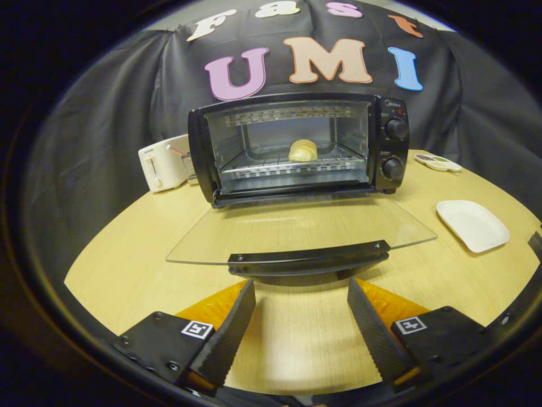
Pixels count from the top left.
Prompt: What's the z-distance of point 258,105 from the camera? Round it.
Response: 0.22 m

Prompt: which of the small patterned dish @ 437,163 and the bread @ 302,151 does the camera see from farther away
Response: The small patterned dish

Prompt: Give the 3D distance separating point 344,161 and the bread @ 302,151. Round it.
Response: 0.07 m

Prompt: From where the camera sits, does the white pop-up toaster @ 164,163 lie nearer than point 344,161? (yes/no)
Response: No

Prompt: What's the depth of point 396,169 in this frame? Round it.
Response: 0.23 m

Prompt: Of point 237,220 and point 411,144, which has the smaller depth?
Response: Point 237,220

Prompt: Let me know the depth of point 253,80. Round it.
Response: 0.59 m

